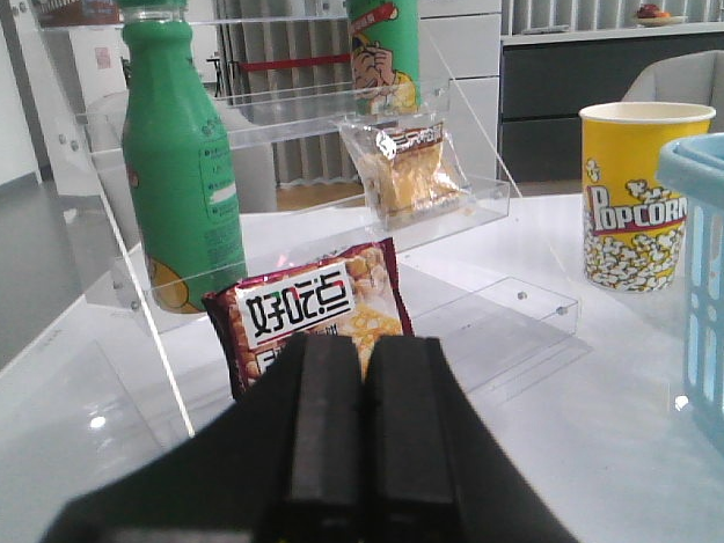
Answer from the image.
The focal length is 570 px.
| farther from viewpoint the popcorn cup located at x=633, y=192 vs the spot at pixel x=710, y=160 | the popcorn cup located at x=633, y=192 |
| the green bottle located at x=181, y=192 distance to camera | 35.1 centimetres |
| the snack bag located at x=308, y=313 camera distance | 36.9 centimetres |
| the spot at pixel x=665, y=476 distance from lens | 35.7 centimetres |
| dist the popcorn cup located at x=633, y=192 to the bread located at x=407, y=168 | 22.9 centimetres |
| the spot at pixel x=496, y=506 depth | 7.0 centimetres |
